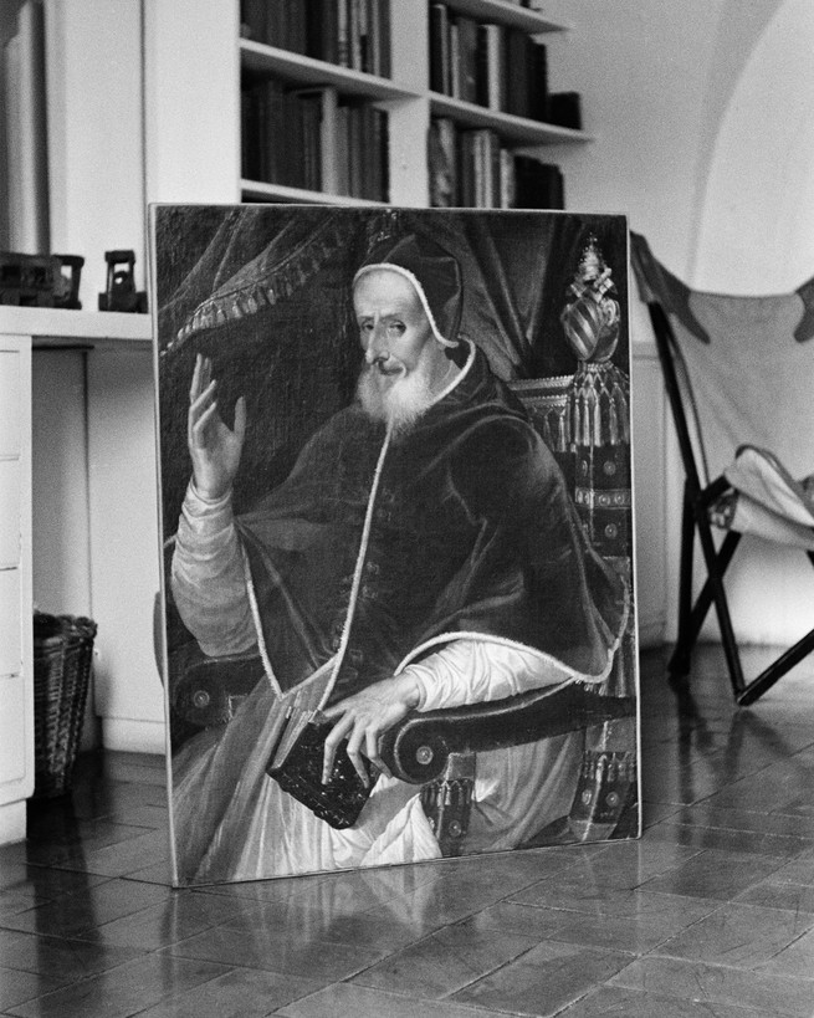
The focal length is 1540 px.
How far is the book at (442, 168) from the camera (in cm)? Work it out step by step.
Opposite edges: (442, 118), (443, 207)
Real span ≈ 25.2 cm
Apparent span = √((443 − 442)² + (207 − 118)²) = 89 px
Depth = focal length × real span / apparent span = 1540 × 25.2 / 89 = 436.0 cm
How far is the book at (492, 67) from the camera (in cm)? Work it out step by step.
Opposite edges: (493, 24), (495, 111)
Real span ≈ 25.8 cm
Apparent span = √((495 − 493)² + (111 − 24)²) = 87 px
Depth = focal length × real span / apparent span = 1540 × 25.8 / 87 = 456.7 cm
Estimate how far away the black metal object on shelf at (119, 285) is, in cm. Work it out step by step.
Opposite edges: (124, 249), (125, 313)
Real span ≈ 12.6 cm
Apparent span = √((125 − 124)² + (313 − 249)²) = 64 px
Depth = focal length × real span / apparent span = 1540 × 12.6 / 64 = 303.2 cm
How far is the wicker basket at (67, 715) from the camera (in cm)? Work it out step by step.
Opposite edges: (61, 614), (61, 795)
Real span ≈ 34.5 cm
Apparent span = 795 − 614 = 181 px
Depth = focal length × real span / apparent span = 1540 × 34.5 / 181 = 293.5 cm
